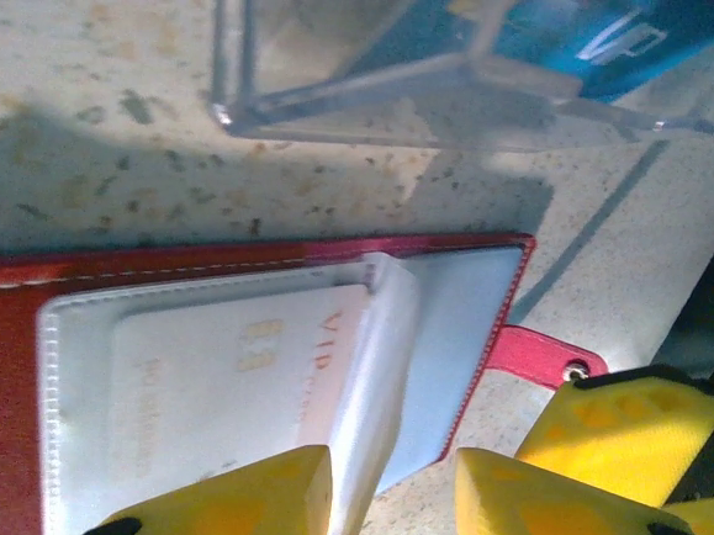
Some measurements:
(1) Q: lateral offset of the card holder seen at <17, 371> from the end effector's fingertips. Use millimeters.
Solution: 53 millimeters to the left, roughly.
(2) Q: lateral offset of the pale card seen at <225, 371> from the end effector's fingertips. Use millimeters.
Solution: 32 millimeters to the left, roughly.
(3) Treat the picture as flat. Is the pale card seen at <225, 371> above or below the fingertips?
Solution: In the picture, the pale card seen at <225, 371> is above the fingertips.
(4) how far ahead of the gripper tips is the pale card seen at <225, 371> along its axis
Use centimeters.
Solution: Close to 0.7 centimeters.
